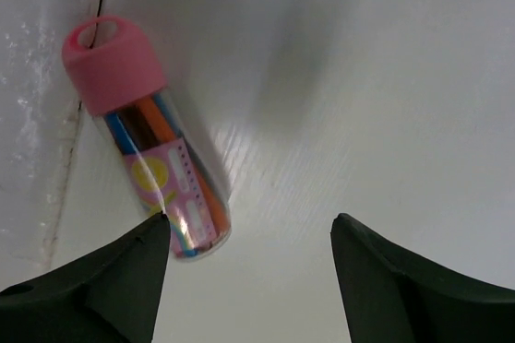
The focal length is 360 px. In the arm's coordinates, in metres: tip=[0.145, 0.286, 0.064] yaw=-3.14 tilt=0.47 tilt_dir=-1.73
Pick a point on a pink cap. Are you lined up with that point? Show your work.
Pink cap: pixel (117, 73)
Spot straight below the gripper: (240, 154)
Offset right in the picture ≈ -0.056 m
Offset up in the picture ≈ 0.054 m
Picture right, in the arm's axes = (cos(yaw), sin(yaw)) = (cos(-3.14), sin(-3.14)) = (-1.000, -0.002)
Picture up, in the arm's axes = (-sin(yaw), cos(yaw)) = (0.002, -1.000)
Move = offset right × picture right + offset up × picture up = -0.056 × (-1.000, -0.002) + 0.054 × (0.002, -1.000) = (0.056, -0.054) m
New position = tip + move = (0.145, 0.286) + (0.056, -0.054) = (0.201, 0.232) m
Length of the move = √(0.056² + (-0.054)²) = 0.078 m
Lined up (within 0.02 m)? 0.078 ≥ 0.02, so no
